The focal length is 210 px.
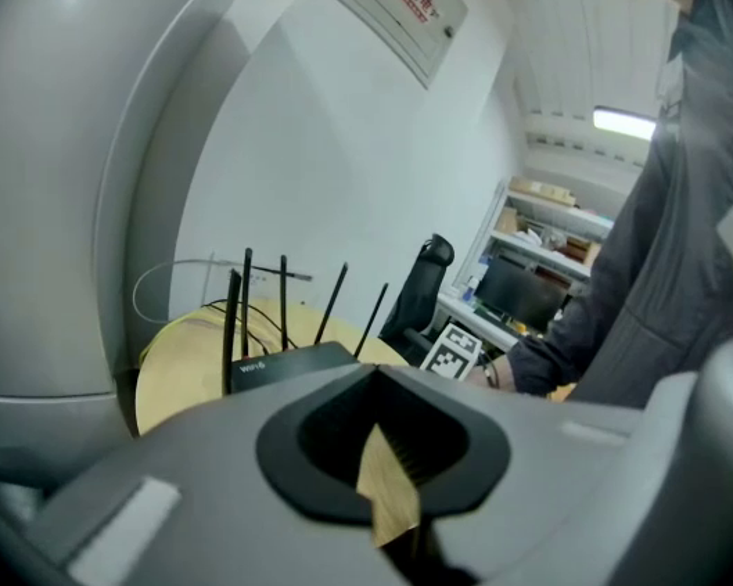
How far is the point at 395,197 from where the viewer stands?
2.313 feet

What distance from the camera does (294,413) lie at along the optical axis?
0.066 m

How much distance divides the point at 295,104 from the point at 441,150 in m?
0.596

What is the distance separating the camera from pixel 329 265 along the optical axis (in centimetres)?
69.6

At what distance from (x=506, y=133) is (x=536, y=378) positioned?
2.088m

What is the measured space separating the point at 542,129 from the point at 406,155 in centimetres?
214.1

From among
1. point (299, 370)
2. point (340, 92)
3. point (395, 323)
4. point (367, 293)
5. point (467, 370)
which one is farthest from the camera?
point (395, 323)

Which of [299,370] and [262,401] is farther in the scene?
[299,370]

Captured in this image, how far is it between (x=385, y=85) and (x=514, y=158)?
76.46 inches

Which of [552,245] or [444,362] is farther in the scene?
[552,245]

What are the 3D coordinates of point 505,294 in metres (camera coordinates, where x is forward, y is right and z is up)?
(1.547, 1.148, -0.032)

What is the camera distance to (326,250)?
660 mm

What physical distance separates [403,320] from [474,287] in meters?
0.860

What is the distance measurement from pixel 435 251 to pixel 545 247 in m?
1.499

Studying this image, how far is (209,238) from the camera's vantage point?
0.446 m

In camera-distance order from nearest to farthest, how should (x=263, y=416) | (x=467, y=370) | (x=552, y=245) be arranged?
(x=263, y=416) → (x=467, y=370) → (x=552, y=245)

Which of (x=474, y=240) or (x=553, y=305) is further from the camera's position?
(x=474, y=240)

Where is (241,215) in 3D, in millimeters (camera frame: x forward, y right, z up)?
(463, -318, 190)

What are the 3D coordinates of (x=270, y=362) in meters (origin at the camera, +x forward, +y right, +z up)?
(0.337, -0.162, -0.120)

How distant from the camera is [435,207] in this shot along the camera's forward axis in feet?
2.801

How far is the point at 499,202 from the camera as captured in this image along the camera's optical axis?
64.03 inches

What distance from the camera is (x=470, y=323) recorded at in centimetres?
145.9

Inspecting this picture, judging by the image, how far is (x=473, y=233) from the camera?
1683mm
